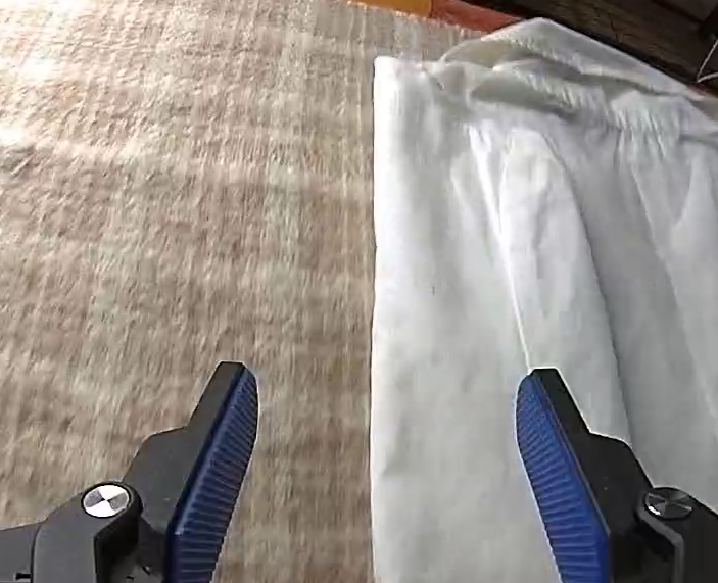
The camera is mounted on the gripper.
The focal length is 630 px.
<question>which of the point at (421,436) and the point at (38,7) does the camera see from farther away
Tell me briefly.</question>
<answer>Probably the point at (38,7).</answer>
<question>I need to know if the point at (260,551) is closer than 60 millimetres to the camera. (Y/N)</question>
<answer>N.</answer>
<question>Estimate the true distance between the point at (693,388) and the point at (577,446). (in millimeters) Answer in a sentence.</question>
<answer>I'd say 151 millimetres.</answer>
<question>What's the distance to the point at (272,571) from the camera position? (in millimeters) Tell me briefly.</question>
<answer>About 146 millimetres.</answer>
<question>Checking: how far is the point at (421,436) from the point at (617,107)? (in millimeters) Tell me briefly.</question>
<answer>roughly 196 millimetres</answer>
